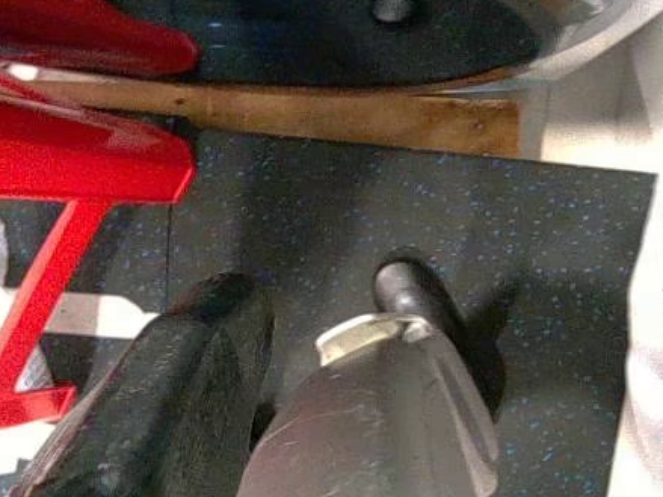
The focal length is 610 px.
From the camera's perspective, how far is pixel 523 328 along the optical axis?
60.0 centimetres

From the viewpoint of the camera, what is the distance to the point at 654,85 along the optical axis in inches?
23.90

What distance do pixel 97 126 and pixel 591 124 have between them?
1.744 ft

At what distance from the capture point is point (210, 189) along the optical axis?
627 millimetres

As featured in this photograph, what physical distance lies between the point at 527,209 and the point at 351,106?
0.698ft

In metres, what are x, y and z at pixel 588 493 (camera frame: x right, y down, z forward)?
(0.265, 0.253, 0.607)

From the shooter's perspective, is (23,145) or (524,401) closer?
(23,145)

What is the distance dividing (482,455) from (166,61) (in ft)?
1.315

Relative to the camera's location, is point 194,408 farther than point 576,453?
No

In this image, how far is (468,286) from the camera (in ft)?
1.979

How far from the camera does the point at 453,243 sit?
0.601 meters

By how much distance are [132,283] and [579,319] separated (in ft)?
1.500

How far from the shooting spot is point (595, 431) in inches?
23.56

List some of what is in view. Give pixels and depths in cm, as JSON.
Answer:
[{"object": "dark floor mat", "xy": [553, 283], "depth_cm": 59.1}]

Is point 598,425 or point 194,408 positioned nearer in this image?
point 194,408

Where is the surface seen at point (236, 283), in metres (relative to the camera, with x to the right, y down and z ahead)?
(-0.014, 0.005, 0.093)

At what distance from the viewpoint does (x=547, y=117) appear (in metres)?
0.710

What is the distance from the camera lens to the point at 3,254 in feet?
2.132
